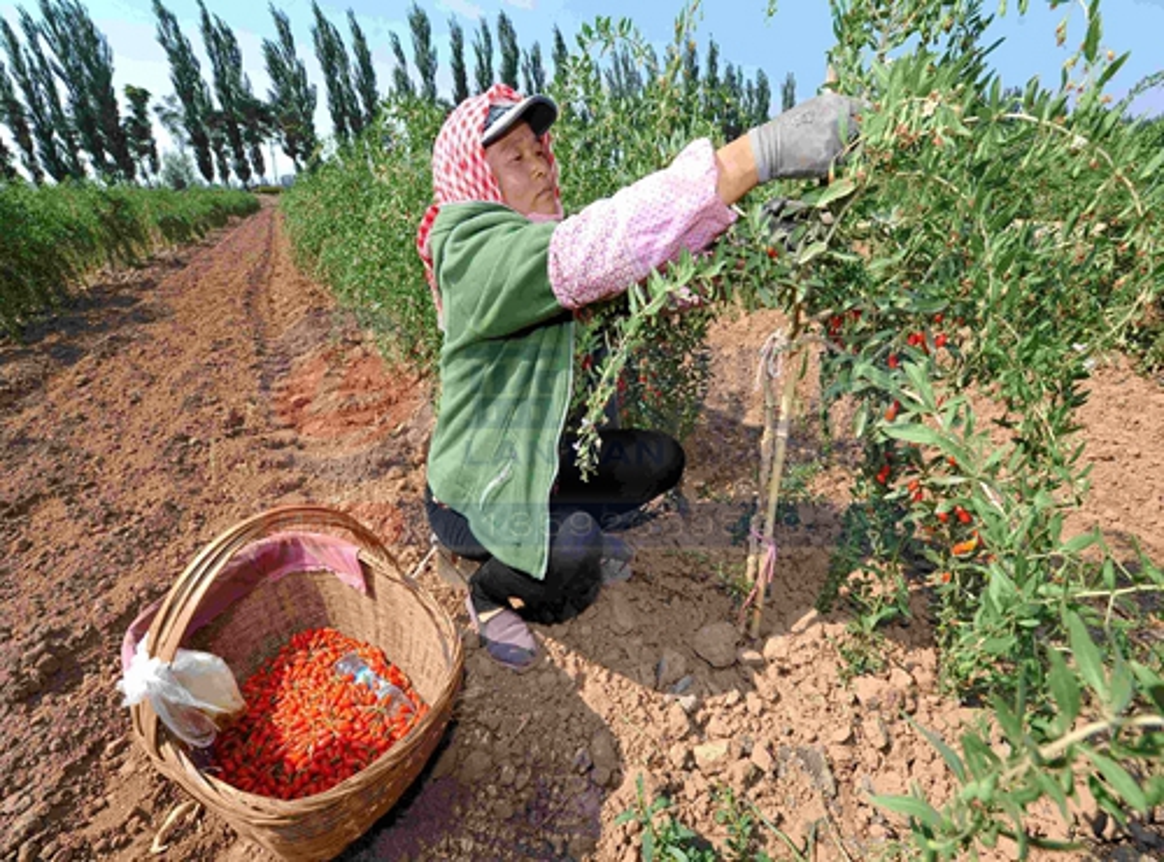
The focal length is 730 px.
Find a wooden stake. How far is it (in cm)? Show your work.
Pixel: (776, 476)
Opposite edges: (753, 637), (795, 355)
Apparent span = √((795 - 753)² + (637 - 355)²) = 285 px
Physical span ≈ 40.1 cm
Distance = focal length × physical span / apparent span = 730 × 40.1 / 285 = 102.7 cm
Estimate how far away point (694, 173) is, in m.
0.852
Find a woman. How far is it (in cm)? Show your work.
Pixel: (534, 345)
Opposite edges: (483, 644), (697, 140)
Apparent span = √((697 - 483)² + (644 - 140)²) = 548 px
Physical span ≈ 85.8 cm
Distance = focal length × physical span / apparent span = 730 × 85.8 / 548 = 114.3 cm
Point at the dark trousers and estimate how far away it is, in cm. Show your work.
Pixel: (569, 525)
Opposite edges: (473, 597), (678, 443)
Apparent span = √((678 - 473)² + (597 - 443)²) = 256 px
Physical span ≈ 47.9 cm
Distance = focal length × physical span / apparent span = 730 × 47.9 / 256 = 136.6 cm
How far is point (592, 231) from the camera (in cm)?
89.1
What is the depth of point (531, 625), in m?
1.359
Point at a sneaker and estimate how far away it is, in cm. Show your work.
Pixel: (504, 637)
Opposite edges: (466, 599), (531, 665)
Apparent span = √((531 - 466)² + (665 - 599)²) = 93 px
Physical span ≈ 16.6 cm
Distance = focal length × physical span / apparent span = 730 × 16.6 / 93 = 130.3 cm
